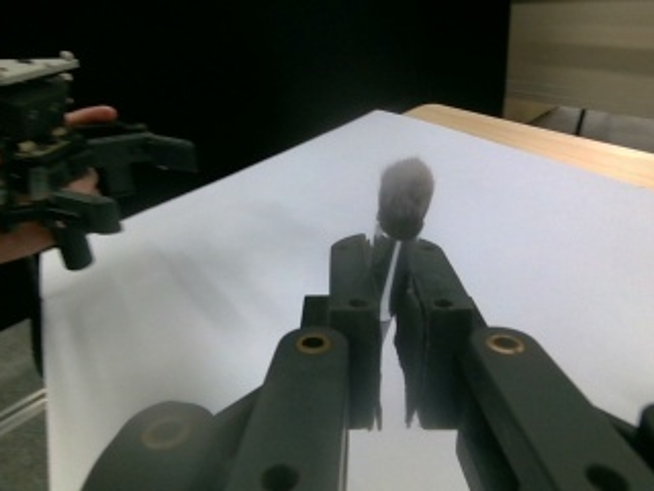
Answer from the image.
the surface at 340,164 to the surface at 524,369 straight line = 0.506 m
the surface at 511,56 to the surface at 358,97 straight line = 0.861 m
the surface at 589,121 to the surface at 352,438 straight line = 2.087 m
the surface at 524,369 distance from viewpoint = 0.063 m
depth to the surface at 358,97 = 1.145 m
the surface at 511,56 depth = 1.645 m
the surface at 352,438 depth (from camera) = 0.255 m
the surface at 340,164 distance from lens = 0.554 m
